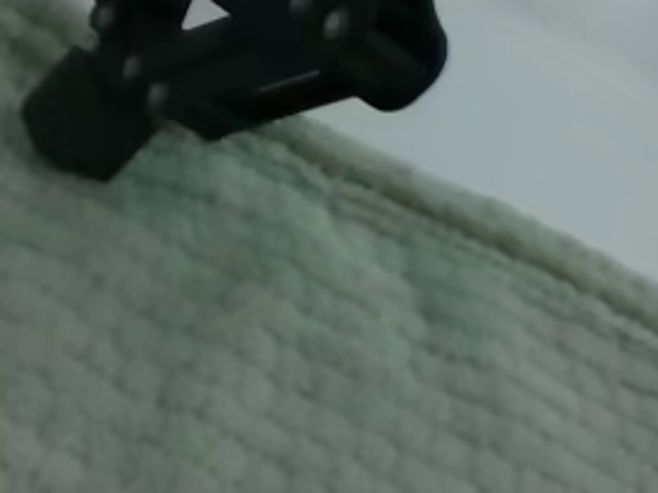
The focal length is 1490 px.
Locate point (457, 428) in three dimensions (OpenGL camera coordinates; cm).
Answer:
(2.4, -3.4, -28.9)

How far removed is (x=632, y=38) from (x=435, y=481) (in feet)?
0.624

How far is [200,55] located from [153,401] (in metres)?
0.063

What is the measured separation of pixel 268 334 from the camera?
28.6 centimetres

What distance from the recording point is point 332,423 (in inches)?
10.98

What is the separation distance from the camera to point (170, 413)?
0.265m

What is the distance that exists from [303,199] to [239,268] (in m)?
0.027

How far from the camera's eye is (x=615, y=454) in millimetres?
300

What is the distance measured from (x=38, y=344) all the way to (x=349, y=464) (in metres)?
0.060

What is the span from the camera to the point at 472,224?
1.065 ft

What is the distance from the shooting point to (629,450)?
0.303m

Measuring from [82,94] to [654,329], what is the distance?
0.433 feet

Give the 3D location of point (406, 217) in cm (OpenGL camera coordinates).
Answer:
(1.6, 0.6, -32.2)

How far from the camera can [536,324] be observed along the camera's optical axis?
31.5 cm

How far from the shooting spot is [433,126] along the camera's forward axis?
36.2 centimetres

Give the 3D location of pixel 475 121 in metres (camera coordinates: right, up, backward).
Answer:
(0.036, 0.031, -0.370)

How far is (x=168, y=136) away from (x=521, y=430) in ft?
0.305

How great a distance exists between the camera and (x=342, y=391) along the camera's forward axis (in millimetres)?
284
